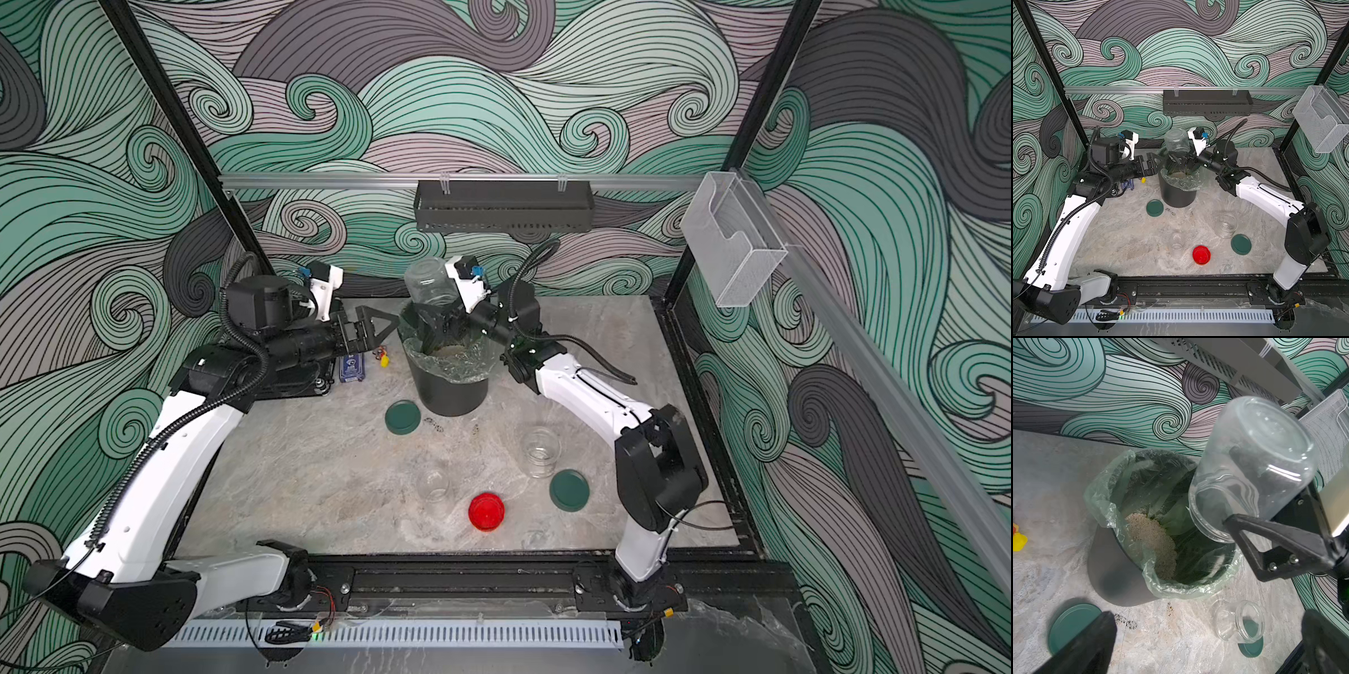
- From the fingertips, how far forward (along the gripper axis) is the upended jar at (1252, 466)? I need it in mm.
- Close to 60 mm.
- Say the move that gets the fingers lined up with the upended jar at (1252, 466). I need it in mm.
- 29 mm to the right and 56 mm up.
